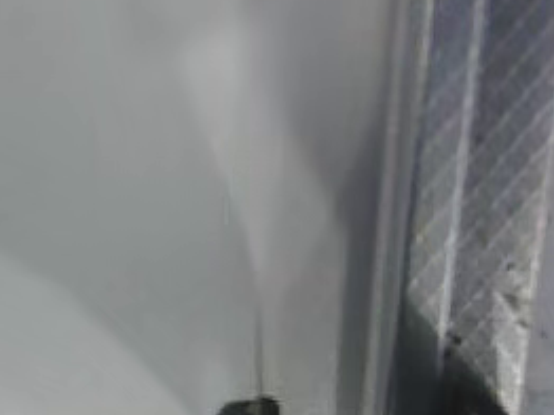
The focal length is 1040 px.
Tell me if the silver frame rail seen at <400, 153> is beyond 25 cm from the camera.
No.
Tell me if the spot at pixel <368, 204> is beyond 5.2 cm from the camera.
Yes.
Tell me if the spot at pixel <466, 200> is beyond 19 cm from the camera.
No.
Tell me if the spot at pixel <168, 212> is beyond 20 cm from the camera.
No.
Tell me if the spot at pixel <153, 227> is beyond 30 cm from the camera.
No.
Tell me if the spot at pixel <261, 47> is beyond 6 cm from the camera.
Yes.
